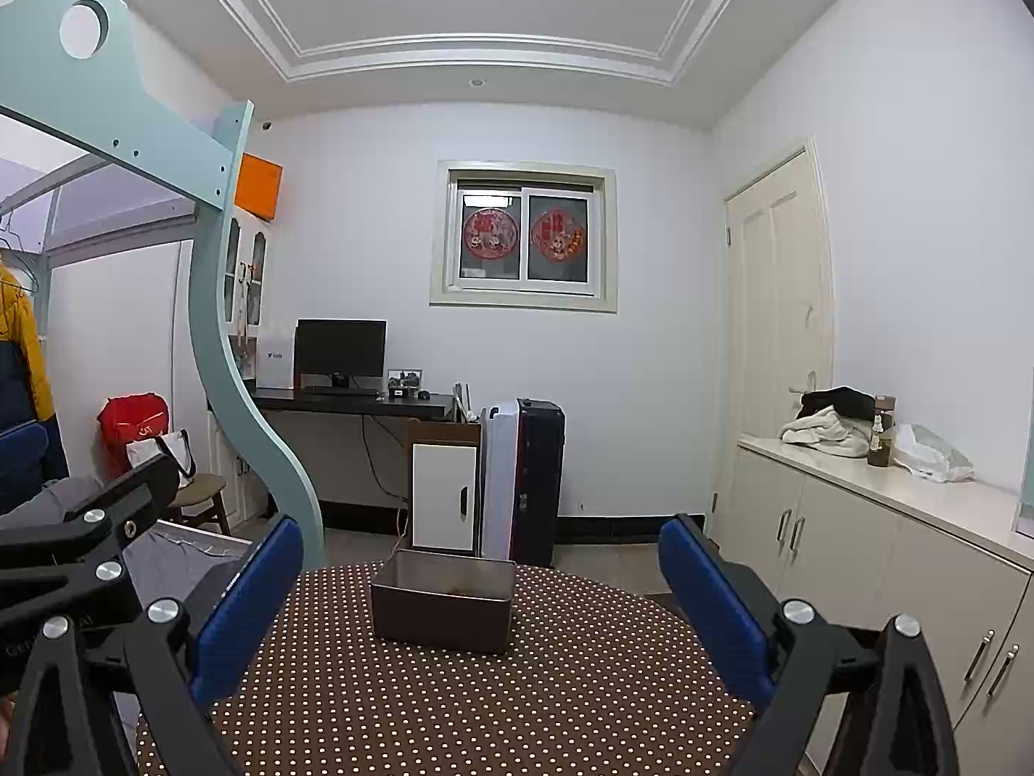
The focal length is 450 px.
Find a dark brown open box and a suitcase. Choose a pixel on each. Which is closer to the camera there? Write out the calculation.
Dark brown open box: at (442, 608), depth ≈ 39.9 cm
Suitcase: at (524, 483), depth ≈ 188.3 cm
Comparison: 39.9 < 188.3
Answer: dark brown open box
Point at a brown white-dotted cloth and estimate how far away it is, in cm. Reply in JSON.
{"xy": [466, 736], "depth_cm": 27.9}
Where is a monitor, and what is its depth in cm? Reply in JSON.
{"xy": [339, 351], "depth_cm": 229.4}
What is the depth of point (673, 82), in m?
1.834
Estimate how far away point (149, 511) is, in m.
0.110
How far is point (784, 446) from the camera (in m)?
1.213
